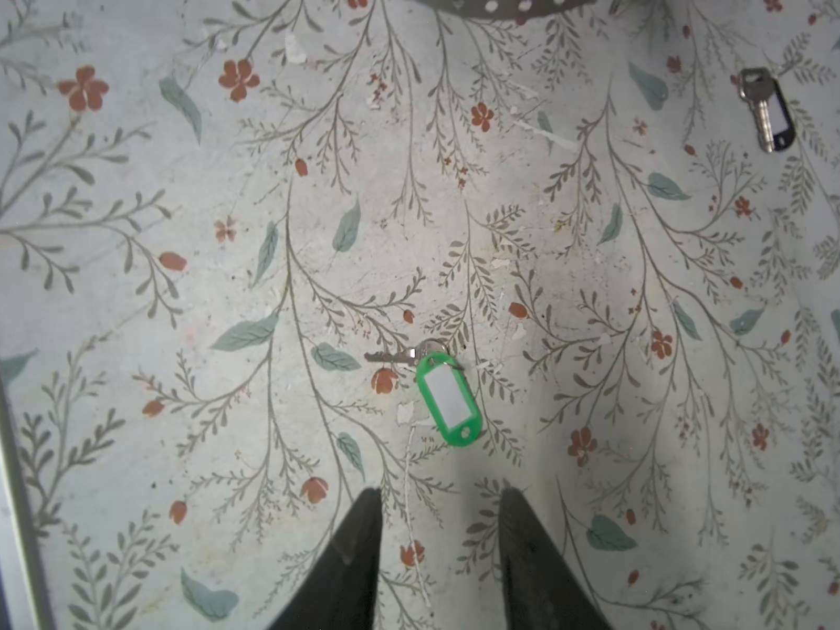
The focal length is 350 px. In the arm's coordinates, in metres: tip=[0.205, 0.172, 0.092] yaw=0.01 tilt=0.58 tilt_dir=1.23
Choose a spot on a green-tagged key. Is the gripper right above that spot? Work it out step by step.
Green-tagged key: pixel (448, 398)
Spot straight below the gripper: (400, 427)
Error right in the image ≈ 0.024 m
Error up in the image ≈ 0.014 m
Image right, in the arm's axes = (cos(yaw), sin(yaw)) = (cos(0.01), sin(0.01)) = (1.000, 0.010)
Image up, in the arm's axes = (-sin(yaw), cos(yaw)) = (-0.010, 1.000)
Move = error right · image right + error up · image up = 0.024 · (1.000, 0.010) + 0.014 · (-0.010, 1.000) = (0.024, 0.014) m
Target = tip + move = (0.205, 0.172) + (0.024, 0.014) = (0.229, 0.186) m
Length of the move = √(0.024² + 0.014²) = 0.028 m
Lined up (within 0.02 m)? 0.028 ≥ 0.02, so no
